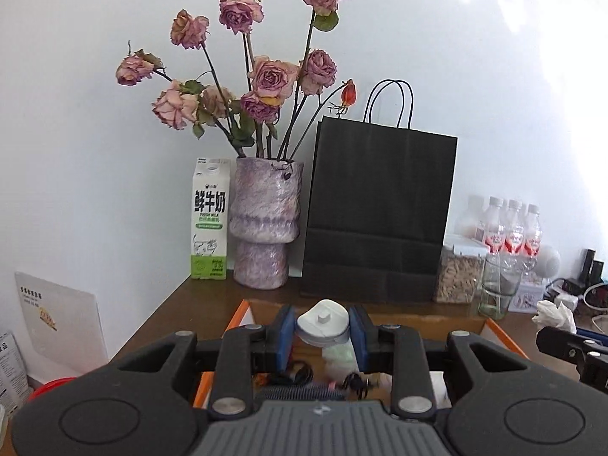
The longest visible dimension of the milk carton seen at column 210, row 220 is 235 mm.
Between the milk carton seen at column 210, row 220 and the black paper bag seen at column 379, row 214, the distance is 313 mm.
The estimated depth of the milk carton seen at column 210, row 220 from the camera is 572 mm.
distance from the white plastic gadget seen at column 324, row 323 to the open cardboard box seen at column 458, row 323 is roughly 313 mm
